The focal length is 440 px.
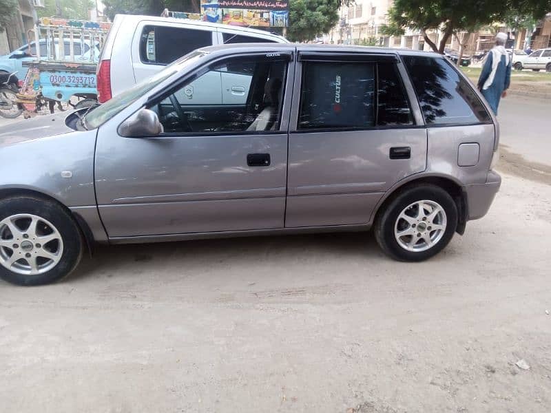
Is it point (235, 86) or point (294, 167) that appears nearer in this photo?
point (294, 167)

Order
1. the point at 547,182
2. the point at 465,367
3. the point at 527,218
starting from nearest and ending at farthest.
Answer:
the point at 465,367
the point at 527,218
the point at 547,182

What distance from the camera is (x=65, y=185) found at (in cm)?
301

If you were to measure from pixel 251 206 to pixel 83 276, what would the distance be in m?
1.45

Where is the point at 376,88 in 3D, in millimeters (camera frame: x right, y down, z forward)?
(806, -943, 3484)

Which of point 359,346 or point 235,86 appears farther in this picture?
point 235,86

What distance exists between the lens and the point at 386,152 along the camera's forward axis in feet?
11.3

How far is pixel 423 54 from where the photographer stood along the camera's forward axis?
3.60 metres

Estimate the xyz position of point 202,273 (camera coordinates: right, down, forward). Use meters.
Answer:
(-0.60, 0.55, 3.54)

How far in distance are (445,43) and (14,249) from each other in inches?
588

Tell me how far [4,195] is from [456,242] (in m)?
3.90

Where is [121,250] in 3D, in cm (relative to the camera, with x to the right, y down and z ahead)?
(-139, 39, 393)

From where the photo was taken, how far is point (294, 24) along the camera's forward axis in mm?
27125

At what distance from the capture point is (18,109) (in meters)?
10.9

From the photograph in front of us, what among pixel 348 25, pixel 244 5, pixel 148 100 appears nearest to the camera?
pixel 148 100

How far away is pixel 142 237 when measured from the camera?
3.32 metres

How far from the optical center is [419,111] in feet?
11.5

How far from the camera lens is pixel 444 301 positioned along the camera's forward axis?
324cm

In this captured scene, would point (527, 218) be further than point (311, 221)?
Yes

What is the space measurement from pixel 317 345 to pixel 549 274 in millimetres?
2276

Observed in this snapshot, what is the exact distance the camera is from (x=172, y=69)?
3500 mm

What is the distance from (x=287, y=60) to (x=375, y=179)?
1152mm

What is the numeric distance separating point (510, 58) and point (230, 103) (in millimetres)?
6823
